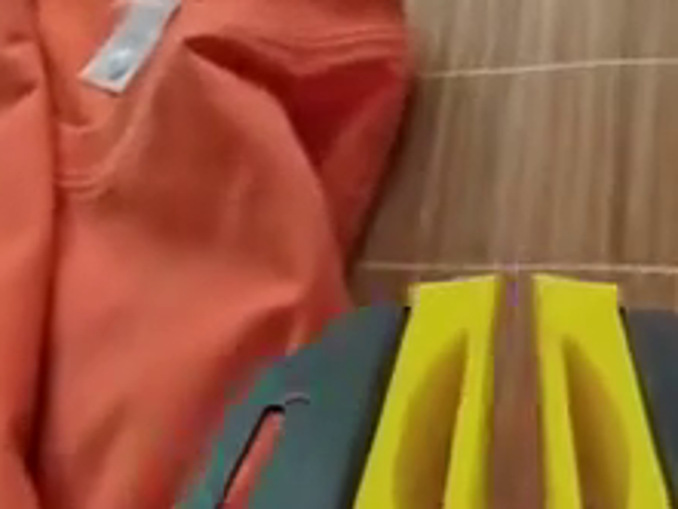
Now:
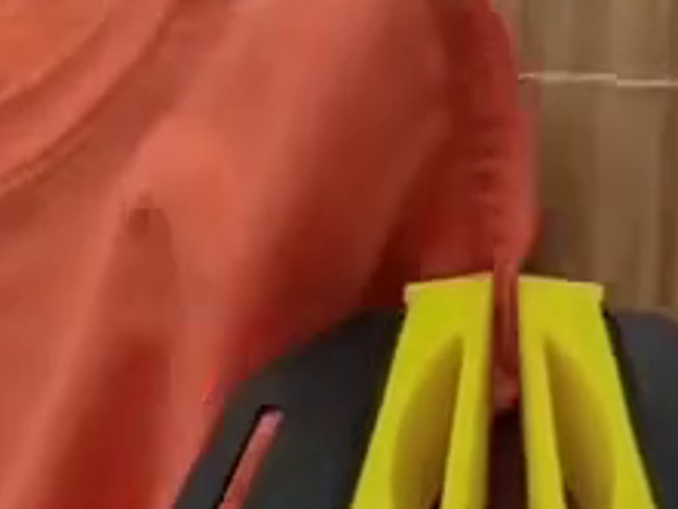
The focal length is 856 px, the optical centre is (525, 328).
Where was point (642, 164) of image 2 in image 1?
out of view
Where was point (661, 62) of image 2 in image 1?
out of view
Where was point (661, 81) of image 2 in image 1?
out of view
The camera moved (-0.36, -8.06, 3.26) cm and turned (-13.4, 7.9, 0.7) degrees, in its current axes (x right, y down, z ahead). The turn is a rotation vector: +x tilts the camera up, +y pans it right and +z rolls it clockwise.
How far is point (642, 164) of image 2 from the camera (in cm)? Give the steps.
In image 1: out of view, so can't triangulate
Estimated depth ≈ 19.8 cm
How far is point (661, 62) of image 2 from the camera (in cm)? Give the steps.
In image 1: out of view, so can't triangulate
Estimated depth ≈ 20.0 cm
